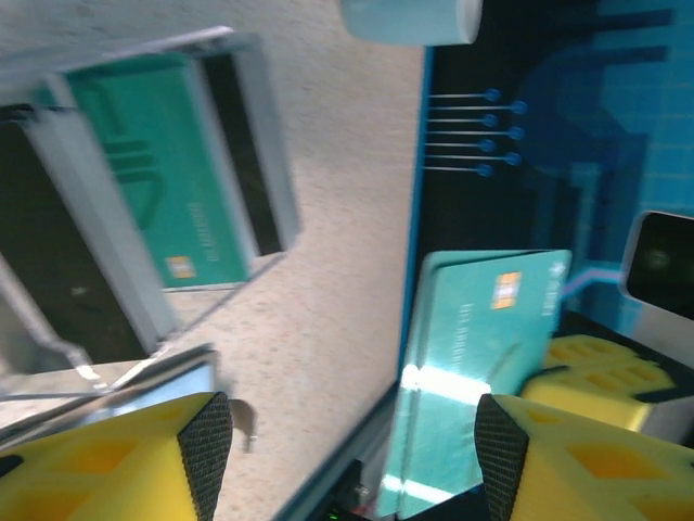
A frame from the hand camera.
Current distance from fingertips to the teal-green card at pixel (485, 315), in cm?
5.0
